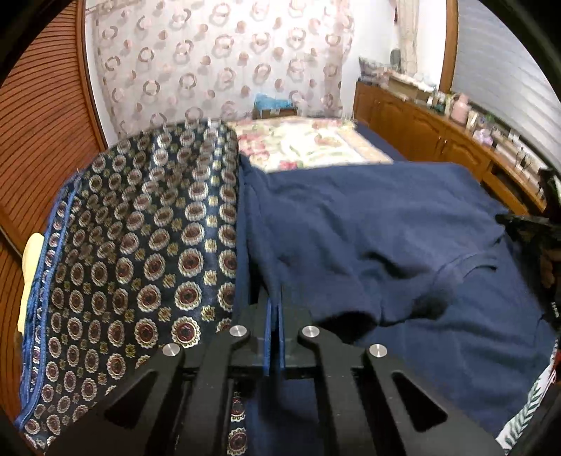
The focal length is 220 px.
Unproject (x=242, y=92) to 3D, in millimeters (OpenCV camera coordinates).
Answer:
(-288, -1257, 1583)

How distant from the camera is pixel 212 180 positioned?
0.513 feet

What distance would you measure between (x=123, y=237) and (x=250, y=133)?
108.0 centimetres

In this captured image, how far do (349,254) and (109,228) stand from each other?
0.680ft

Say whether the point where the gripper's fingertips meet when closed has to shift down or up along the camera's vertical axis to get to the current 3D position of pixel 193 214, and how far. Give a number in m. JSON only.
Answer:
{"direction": "up", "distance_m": 0.049}

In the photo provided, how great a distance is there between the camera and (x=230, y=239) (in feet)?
0.430

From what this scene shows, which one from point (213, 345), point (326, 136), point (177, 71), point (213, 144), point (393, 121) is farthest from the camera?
point (393, 121)

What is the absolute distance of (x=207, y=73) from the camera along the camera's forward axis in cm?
137.0

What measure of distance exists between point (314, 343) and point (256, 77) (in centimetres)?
202.9

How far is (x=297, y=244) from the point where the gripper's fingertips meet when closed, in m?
0.066

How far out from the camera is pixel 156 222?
13.1 cm

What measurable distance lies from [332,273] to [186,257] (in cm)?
11.7

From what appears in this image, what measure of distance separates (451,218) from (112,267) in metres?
0.377

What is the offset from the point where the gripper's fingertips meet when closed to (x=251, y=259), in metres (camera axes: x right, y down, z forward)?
(-0.015, -0.020, 0.002)

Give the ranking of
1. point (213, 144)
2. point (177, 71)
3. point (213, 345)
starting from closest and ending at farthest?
point (213, 345), point (213, 144), point (177, 71)

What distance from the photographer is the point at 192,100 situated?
1.500 m

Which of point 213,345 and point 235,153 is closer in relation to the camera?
point 213,345

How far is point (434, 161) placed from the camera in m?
1.186

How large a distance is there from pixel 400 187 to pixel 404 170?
0.057 m

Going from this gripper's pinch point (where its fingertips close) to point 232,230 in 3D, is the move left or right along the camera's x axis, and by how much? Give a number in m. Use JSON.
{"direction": "left", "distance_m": 0.027}

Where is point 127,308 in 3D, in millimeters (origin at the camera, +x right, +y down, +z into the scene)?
(-84, 41, 98)

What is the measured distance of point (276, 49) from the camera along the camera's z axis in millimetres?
1351

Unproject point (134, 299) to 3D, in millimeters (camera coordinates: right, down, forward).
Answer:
(-80, 36, 101)

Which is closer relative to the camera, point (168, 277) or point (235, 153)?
point (168, 277)

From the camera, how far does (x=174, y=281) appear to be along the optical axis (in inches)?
4.23

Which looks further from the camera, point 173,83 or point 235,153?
point 173,83

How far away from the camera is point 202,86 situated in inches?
56.68
